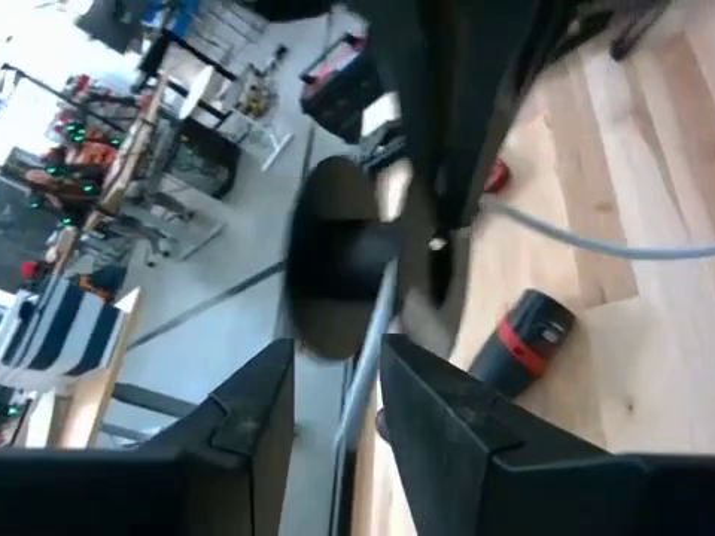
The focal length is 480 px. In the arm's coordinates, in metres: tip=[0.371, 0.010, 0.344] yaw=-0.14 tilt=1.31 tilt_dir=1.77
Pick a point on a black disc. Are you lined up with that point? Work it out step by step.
Black disc: at (335, 276)
Where the gripper would land, going straight down: right of the image
Gap right in the image ~ -0.012 m
Gap up in the image ~ 0.042 m
Image right, in the arm's axes = (cos(yaw), sin(yaw)) = (cos(-0.14), sin(-0.14)) = (0.990, -0.140)
Image up, in the arm's axes = (-sin(yaw), cos(yaw)) = (0.140, 0.990)
Move = gap right * image right + gap up * image up = -0.012 * (0.990, -0.140) + 0.042 * (0.140, 0.990) = (-0.006, 0.043) m
New position = tip + move = (0.371, 0.010) + (-0.006, 0.043) = (0.365, 0.053) m
Length of the move = sqrt((-0.006)**2 + 0.043**2) = 0.043 m
Lined up (within 0.02 m)? 0.043 >= 0.02, so no
